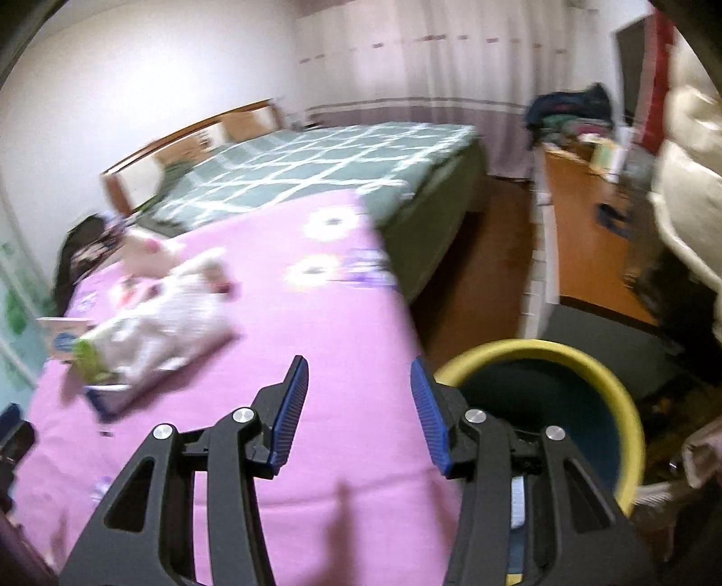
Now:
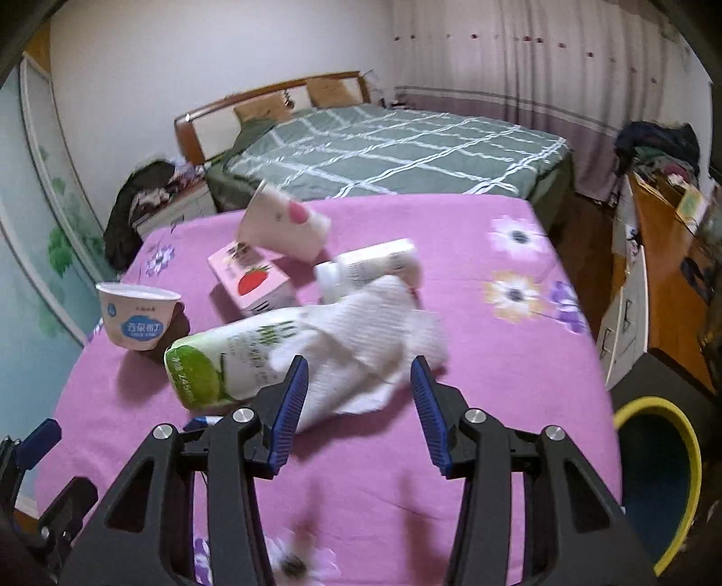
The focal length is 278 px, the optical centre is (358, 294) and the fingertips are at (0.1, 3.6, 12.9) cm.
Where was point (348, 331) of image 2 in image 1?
[160, 314]
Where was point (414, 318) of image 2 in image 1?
[209, 300]
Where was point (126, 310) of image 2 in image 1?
[56, 329]
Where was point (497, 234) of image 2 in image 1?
[312, 224]
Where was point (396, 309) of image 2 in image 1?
[195, 296]
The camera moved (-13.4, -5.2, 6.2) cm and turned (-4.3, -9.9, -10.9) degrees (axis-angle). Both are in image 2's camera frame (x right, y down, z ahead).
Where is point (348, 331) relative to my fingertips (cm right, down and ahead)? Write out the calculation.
In image 1: (160, 314)
Lens distortion: too large to triangulate
Depth by eye ~ 16.9 cm
Right of the camera = (x - centre x) * depth / focal length = (348 - 358) * 16.9 / 278 = -0.6 cm
Down from the camera = (y - centre y) * depth / focal length = (331 - 294) * 16.9 / 278 = 2.2 cm
From the fingertips = (right, down, depth) - fingertips = (-0.6, 2.2, 16.9) - (0.1, 3.6, 12.9) = (-0.7, -1.4, 4.0) cm
If I closed now, would that point be between the fingertips? no
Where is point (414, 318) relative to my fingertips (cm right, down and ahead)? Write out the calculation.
In image 1: (209, 300)
Lens distortion: too large to triangulate
Depth by eye ~ 19.0 cm
Right of the camera = (x - centre x) * depth / focal length = (414 - 358) * 19.0 / 278 = 3.8 cm
Down from the camera = (y - centre y) * depth / focal length = (318 - 294) * 19.0 / 278 = 1.6 cm
From the fingertips = (right, down, depth) - fingertips = (3.8, 1.6, 19.0) - (0.1, 3.6, 12.9) = (3.7, -2.0, 6.1) cm
If I closed now, would that point be between the fingertips? no
